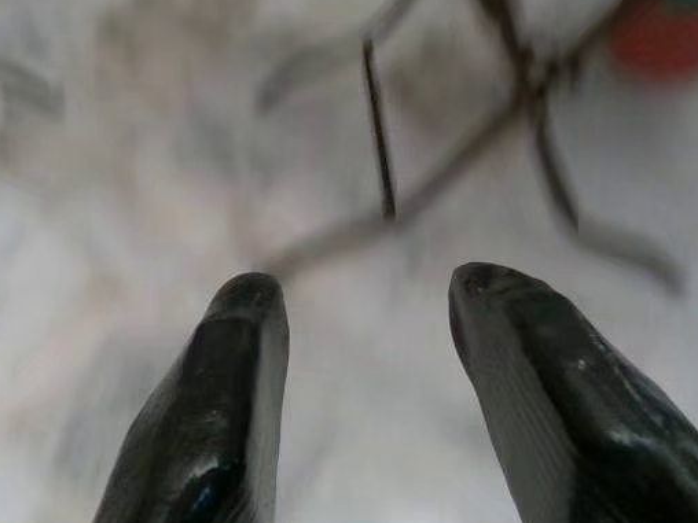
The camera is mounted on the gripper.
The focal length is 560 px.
(1) Can you tell how far the surface at (33, 232) is from the camera? Answer in a sentence.
Solution: It's 85.9 cm away.
(2) Estimate the distance between the camera and the surface at (466, 297). Tell me briefly.
Solution: Somewhere near 9.7 cm.
(3) Along the viewing direction, how far away is the surface at (373, 390)? Tell me briefly.
Solution: Depth: 77.6 cm.
(4) Give me the depth of the surface at (2, 207). Tell me briefly.
Solution: 88.0 cm.
(5) Is the separation between the surface at (143, 308) and the camera under 50 cm? True or false?
Solution: false
(6) camera to the surface at (57, 323) distance pls
Tell me briefly.
Solution: 80.0 cm.
